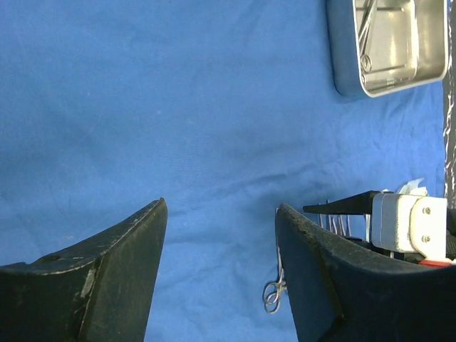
The distance separating the scissors seen at 273,291 from the fingertips is 0.26 metres.
